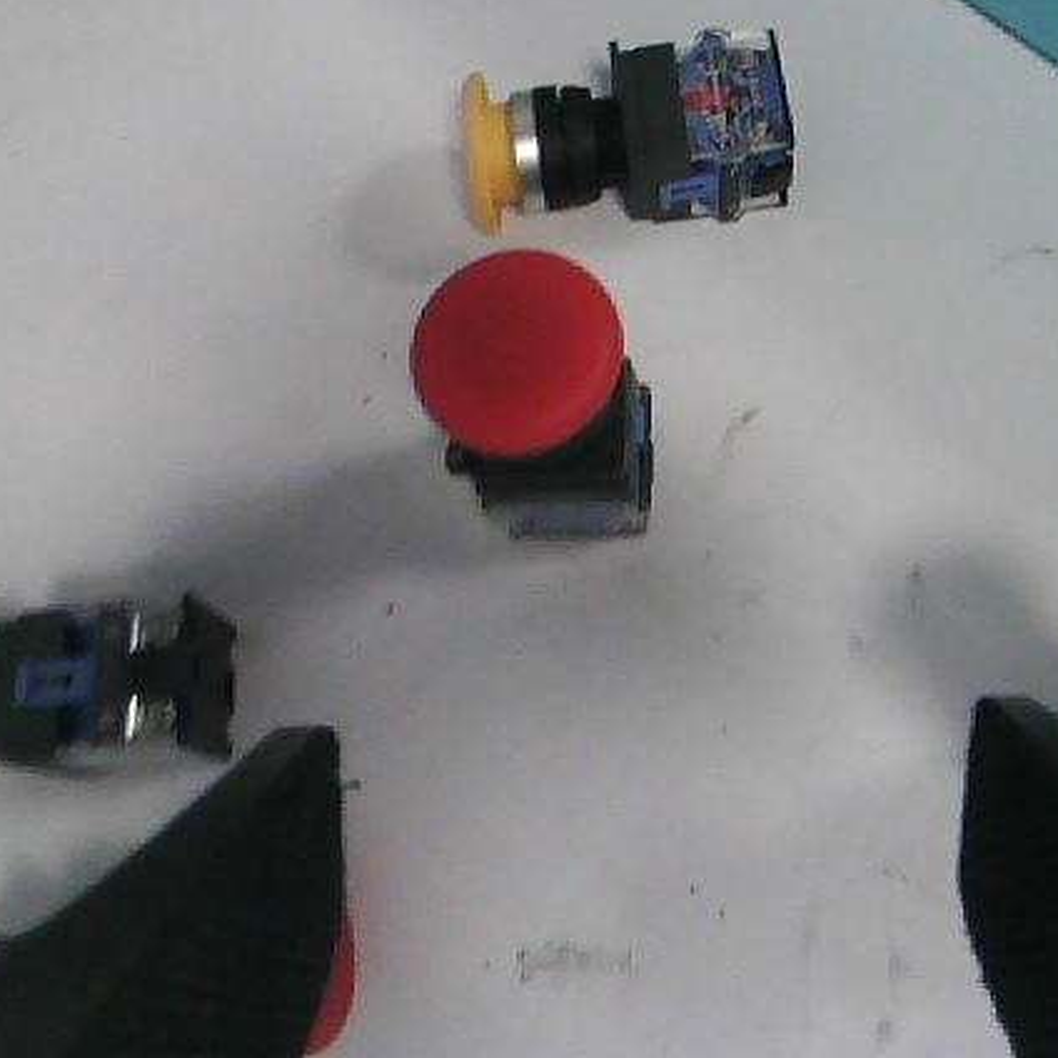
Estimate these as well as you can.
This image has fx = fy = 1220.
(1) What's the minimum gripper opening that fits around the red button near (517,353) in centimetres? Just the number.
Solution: 3.6
